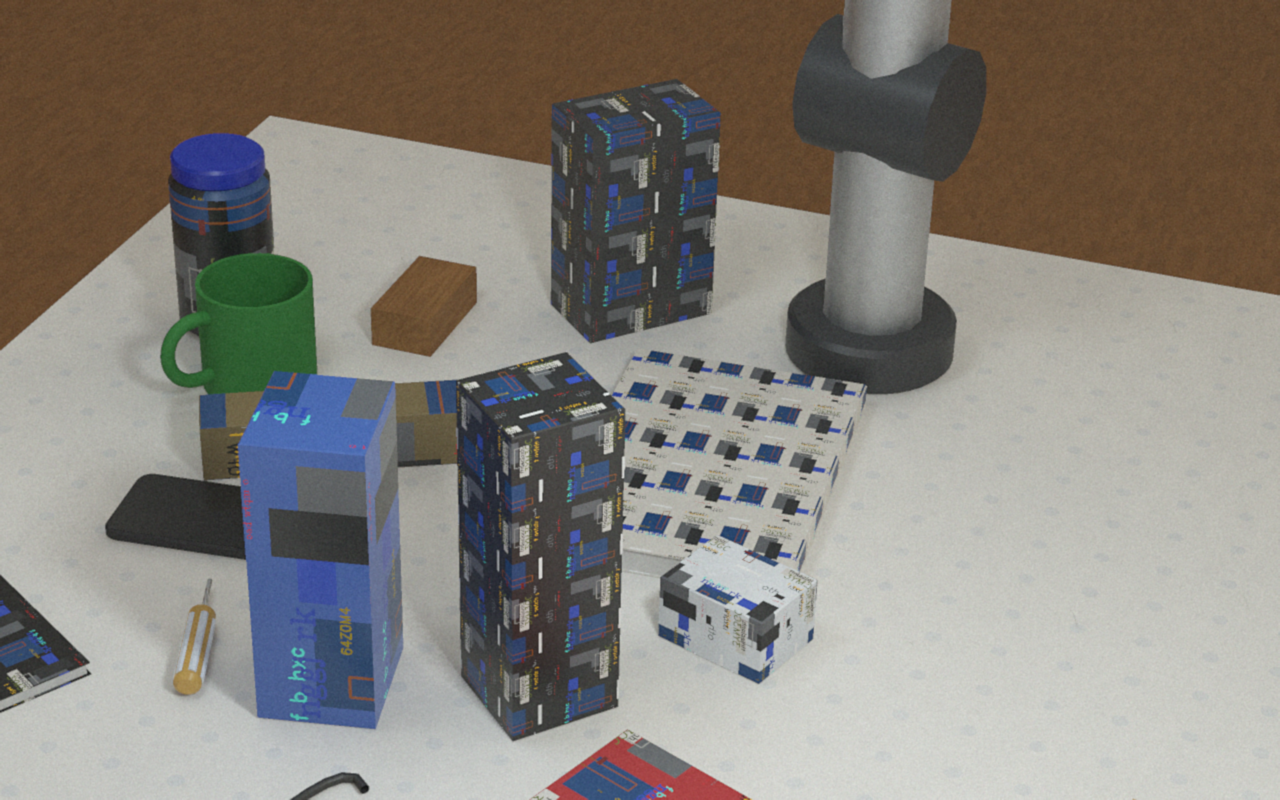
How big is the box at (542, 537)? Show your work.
Actual size ~ 21.3 cm
Edge pixels: (540, 358), (546, 730)
Size in pixels = sqrt((546 - 540)**2 + (730 - 358)**2) = 372 px
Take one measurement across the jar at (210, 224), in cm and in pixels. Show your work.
Actual size ~ 6.8 cm
Edge pixels: (172, 228), (272, 219)
Size in pixels = sqrt((272 - 172)**2 + (228 - 219)**2) = 100 px
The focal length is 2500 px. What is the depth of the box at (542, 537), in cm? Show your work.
Depth = focal length * actual size / size in pixels = 2500 * 21.3 / 372 = 143.1 cm
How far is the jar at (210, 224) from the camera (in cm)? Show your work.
Depth = focal length * actual size / size in pixels = 2500 * 6.8 / 100 = 170.0 cm
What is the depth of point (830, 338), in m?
1.721
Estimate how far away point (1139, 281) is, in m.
1.875
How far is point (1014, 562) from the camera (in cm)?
155.8
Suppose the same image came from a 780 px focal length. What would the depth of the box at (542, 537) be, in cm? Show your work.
Depth = focal length * actual size / size in pixels = 780 * 21.3 / 372 = 44.7 cm
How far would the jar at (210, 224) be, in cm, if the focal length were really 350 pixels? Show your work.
Depth = focal length * actual size / size in pixels = 350 * 6.8 / 100 = 23.8 cm
